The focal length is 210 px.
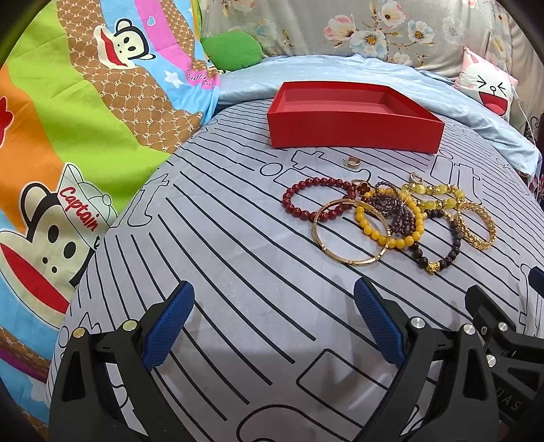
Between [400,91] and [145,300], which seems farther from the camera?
[400,91]

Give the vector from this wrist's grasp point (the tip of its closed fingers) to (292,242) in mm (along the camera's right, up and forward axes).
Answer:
(16, 18, 28)

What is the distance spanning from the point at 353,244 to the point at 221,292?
10.2 centimetres

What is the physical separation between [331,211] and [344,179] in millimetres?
55

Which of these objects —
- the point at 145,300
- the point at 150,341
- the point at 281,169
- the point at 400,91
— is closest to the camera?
the point at 150,341

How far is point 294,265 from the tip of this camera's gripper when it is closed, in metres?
0.022

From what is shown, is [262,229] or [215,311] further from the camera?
[262,229]

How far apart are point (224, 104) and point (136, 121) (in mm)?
231

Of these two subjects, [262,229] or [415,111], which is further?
[415,111]

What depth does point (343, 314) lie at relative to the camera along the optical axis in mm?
115

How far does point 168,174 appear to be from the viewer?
0.257m

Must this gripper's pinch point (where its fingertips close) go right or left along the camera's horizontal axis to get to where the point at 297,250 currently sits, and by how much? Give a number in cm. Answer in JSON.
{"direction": "right", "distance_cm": 1.9}

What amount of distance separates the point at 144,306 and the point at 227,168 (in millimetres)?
177

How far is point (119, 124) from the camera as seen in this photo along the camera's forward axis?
0.268 m

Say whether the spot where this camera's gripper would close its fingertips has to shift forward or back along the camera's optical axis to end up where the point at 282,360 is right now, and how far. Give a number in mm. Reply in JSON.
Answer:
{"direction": "back", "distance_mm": 30}

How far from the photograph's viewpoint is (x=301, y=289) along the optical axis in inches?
5.17

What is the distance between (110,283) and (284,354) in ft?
0.537

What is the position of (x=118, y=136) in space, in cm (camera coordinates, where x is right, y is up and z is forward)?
(-26.3, 14.5, 26.5)

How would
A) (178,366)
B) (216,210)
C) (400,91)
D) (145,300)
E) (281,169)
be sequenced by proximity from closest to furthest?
(178,366) → (145,300) → (216,210) → (281,169) → (400,91)

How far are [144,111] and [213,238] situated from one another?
34.5 centimetres

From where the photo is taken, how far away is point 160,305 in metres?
0.083

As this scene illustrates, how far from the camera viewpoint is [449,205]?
0.509 ft

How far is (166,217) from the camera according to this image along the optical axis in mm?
196

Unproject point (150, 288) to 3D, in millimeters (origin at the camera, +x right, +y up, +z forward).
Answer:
(-98, -54, 141)

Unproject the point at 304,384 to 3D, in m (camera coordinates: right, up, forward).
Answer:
(0.018, -0.090, 0.089)

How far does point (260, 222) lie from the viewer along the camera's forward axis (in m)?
0.177

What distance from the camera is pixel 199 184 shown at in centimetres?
22.7
